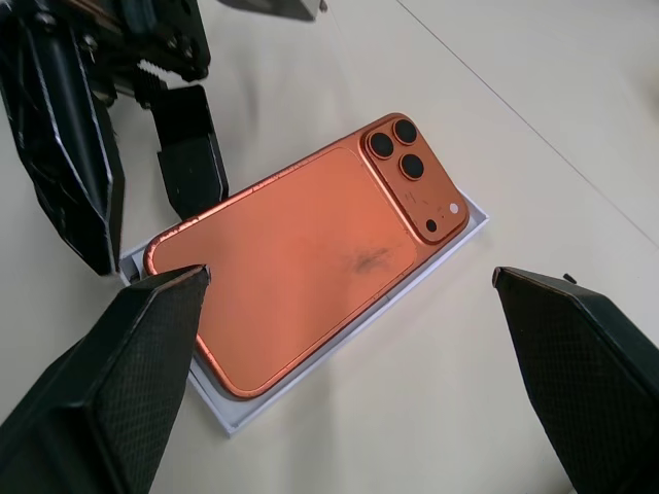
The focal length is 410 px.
Of the spot at pixel (x=326, y=251) and the spot at pixel (x=547, y=419), the one with the larger depth is the spot at pixel (x=326, y=251).
The spot at pixel (x=577, y=301) is at a depth of 70mm.
From where the picture was taken, the spot at pixel (x=339, y=211) is about 198mm away.
